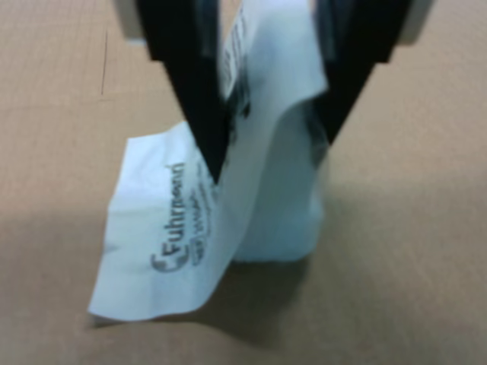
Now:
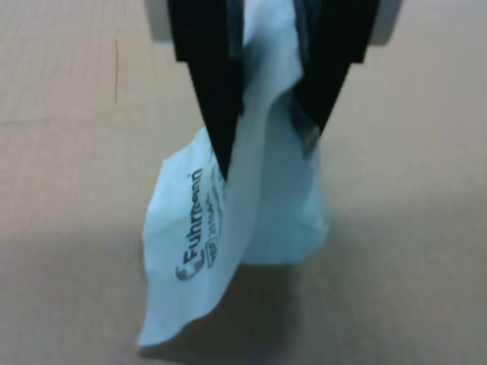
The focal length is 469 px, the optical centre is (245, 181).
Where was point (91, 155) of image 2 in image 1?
[70, 144]
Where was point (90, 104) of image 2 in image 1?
[74, 94]
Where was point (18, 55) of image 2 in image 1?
[2, 46]
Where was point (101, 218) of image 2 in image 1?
[76, 209]
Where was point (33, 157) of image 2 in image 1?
[6, 145]
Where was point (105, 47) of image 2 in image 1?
[94, 40]
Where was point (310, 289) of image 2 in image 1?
[308, 287]
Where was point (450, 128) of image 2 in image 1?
[461, 122]
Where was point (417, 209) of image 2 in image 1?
[428, 203]
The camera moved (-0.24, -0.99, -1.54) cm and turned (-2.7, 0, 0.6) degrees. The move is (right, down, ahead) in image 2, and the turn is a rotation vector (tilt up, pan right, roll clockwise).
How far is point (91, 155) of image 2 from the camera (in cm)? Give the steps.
Match in image 1: (70, 144)
Lens distortion: small
Corrected for the turn = (70, 144) rotated by (2.7, 0, -0.6) degrees = (69, 124)
Shift in y = 124 - 155 = -31 px
Pixels from centre = 124 - 181 = -57 px
Depth = (focal length * move down - pixels from centre * move ahead) / shift = (469 * (-0.99) - (-57) * (-1.54)) / (-31) = (-464.31 - 87.78) / (-31) = -552.09 / (-31) = 17.8 cm
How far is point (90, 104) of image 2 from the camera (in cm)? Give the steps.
Match in image 1: (74, 94)
Lens distortion: small
Corrected for the turn = (74, 94) rotated by (2.7, 0, -0.6) degrees = (71, 73)
Shift in y = 73 - 104 = -31 px
Pixels from centre = 73 - 181 = -108 px
Depth = (focal length * move down - pixels from centre * move ahead) / shift = (469 * (-0.99) - (-108) * (-1.54)) / (-31) = (-464.31 - 166.32) / (-31) = -630.63 / (-31) = 20.3 cm
